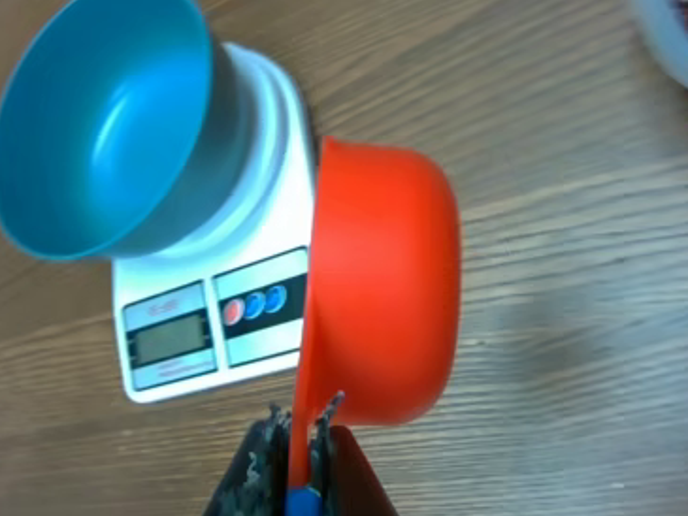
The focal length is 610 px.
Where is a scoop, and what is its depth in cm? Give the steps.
Position in the image: (383, 287)
Opposite edges: (305, 312), (457, 328)
Size in pixels = sqrt((457 - 305)^2 + (328 - 312)^2) = 153 px
Physical size ≈ 2.8 cm
Depth = focal length * physical size / size in pixels = 610 * 2.8 / 153 = 11.2 cm
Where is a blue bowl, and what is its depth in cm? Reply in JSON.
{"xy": [123, 129], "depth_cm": 40.5}
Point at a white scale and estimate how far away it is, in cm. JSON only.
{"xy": [206, 296], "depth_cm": 36.7}
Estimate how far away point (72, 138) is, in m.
0.397
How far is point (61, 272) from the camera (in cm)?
46.5
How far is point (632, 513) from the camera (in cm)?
25.8
